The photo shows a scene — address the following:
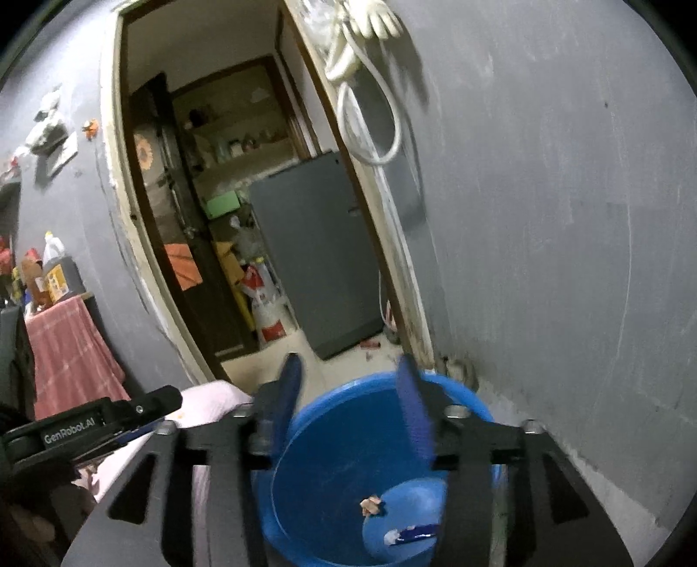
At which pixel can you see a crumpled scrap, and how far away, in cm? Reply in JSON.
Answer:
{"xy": [371, 506], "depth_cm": 36.4}

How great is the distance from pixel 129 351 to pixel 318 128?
61.70 inches

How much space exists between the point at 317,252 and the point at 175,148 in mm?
1142

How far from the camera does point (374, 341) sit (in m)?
1.252

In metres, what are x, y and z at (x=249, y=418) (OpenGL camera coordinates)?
(-0.030, -0.039, -0.072)

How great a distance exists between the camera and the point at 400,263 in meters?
0.801

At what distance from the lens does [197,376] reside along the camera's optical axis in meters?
0.716

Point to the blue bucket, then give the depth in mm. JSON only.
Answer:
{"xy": [462, 395], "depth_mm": 260}

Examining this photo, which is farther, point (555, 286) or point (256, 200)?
point (256, 200)

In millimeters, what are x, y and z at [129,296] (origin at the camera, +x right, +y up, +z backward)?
(-639, -17, -602)

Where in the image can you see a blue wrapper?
(412,533)

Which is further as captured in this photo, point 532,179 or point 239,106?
point 239,106

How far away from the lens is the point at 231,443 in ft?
0.198

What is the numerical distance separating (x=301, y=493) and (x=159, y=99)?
204.1 cm

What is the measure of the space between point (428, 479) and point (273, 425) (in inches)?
18.45

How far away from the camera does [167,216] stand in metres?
1.285

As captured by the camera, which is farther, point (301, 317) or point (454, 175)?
point (301, 317)

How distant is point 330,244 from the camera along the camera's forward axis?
1106 millimetres

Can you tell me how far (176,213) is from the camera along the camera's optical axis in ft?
4.241

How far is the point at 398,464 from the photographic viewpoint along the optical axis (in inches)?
15.33
